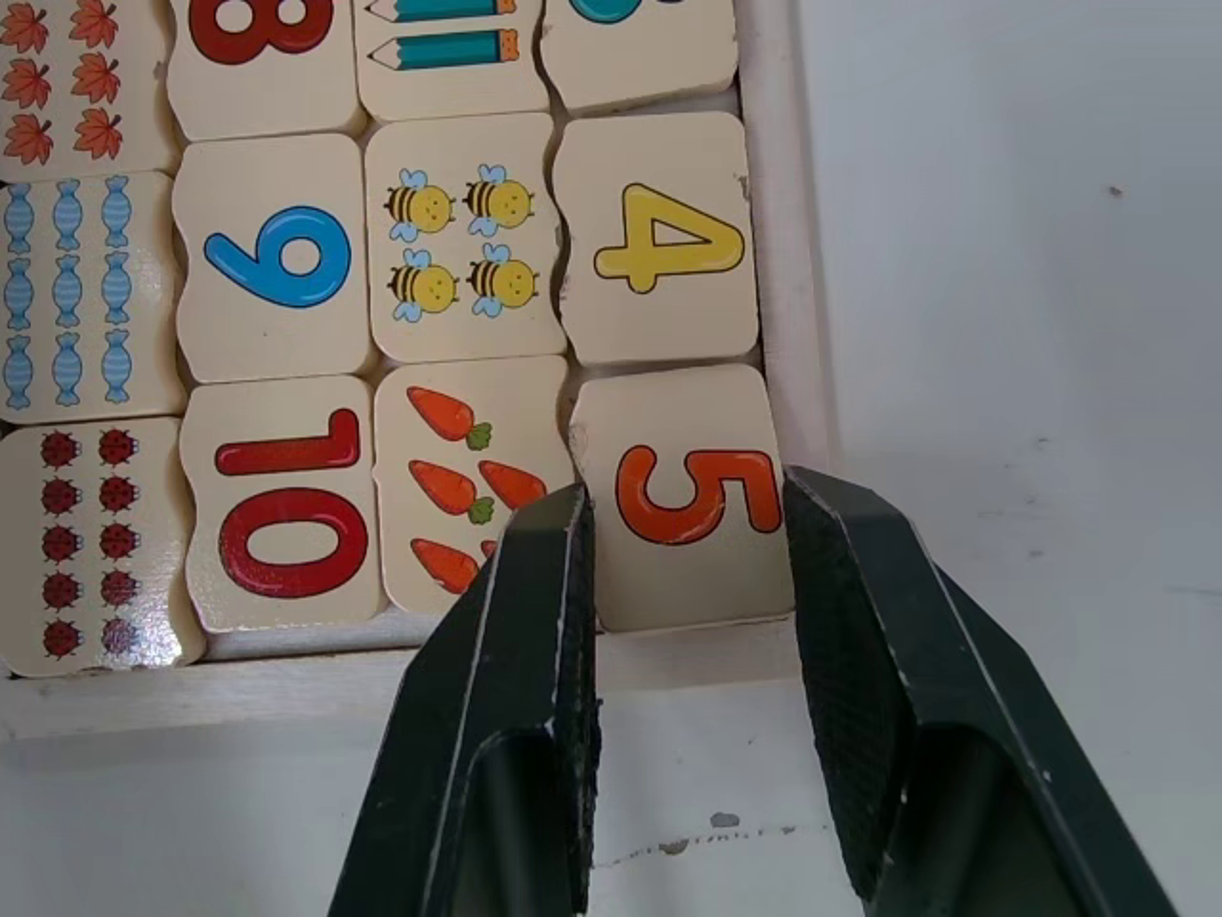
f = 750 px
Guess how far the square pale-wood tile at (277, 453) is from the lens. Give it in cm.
Around 11 centimeters
